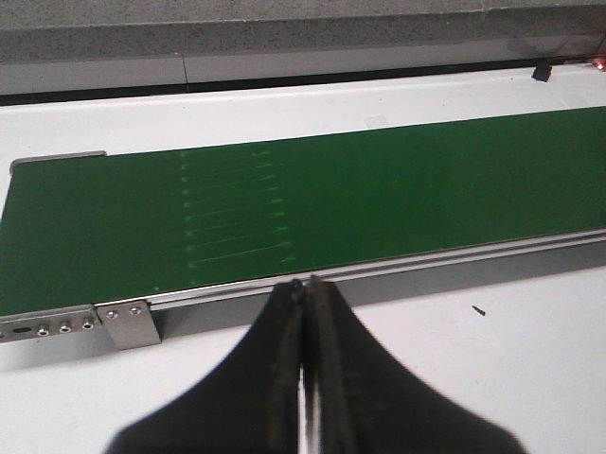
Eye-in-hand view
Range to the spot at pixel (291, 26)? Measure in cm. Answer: 54 cm
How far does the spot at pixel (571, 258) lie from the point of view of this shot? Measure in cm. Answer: 46 cm
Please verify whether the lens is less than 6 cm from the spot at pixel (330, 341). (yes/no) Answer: no
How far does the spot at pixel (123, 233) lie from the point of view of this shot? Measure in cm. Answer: 36 cm
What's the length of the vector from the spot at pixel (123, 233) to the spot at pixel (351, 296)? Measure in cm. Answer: 20 cm
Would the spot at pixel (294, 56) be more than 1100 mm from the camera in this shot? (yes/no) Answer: no
